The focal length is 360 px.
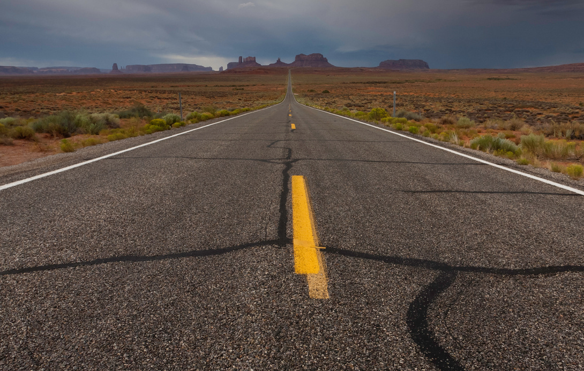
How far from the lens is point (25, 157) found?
9713mm

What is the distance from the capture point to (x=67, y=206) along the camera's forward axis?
3.83 m

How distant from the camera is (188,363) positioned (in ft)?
5.50

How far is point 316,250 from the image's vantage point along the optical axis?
2.78 m

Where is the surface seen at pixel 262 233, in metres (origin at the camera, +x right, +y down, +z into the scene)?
(-0.25, 0.41, 3.12)

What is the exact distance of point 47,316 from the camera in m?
2.01

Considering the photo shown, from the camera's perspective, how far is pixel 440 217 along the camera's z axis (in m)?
3.54

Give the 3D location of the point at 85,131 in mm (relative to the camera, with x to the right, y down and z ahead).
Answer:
(-8313, -2211, 14461)

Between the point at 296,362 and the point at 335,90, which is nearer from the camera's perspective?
the point at 296,362

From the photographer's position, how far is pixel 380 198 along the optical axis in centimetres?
411

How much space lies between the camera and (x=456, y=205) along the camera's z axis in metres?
3.92

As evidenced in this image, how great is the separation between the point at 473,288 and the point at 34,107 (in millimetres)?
37583

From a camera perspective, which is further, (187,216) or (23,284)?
(187,216)

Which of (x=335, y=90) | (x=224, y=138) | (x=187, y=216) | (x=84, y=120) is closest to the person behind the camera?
(x=187, y=216)

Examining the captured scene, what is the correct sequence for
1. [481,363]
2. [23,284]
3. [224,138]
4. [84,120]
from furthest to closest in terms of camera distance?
[84,120] → [224,138] → [23,284] → [481,363]

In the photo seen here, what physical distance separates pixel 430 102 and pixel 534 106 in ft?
32.6

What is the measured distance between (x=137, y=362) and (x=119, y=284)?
783 mm

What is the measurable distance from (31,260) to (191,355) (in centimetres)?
170

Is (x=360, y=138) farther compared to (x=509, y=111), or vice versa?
(x=509, y=111)

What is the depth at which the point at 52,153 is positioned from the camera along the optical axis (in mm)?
9834

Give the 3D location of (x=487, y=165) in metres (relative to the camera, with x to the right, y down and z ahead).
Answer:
(3.42, -0.37, 6.21)

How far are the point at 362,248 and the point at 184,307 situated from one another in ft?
4.59

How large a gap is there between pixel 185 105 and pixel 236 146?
3266 centimetres
